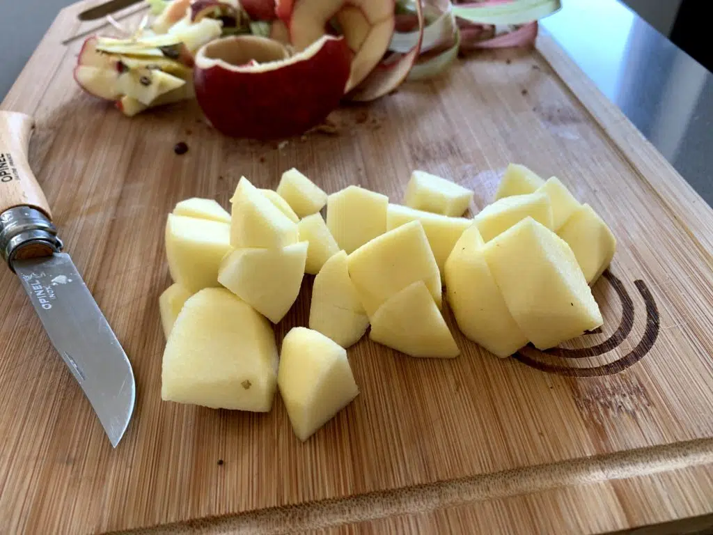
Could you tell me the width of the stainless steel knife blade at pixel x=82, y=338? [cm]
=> 2.0 cm
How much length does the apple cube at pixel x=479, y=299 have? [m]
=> 0.043 m
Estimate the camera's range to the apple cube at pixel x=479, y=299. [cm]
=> 24.4 cm
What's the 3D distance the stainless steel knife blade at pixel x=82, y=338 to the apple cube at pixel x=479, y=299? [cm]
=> 14.0 cm
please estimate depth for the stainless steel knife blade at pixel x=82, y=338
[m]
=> 0.253 m
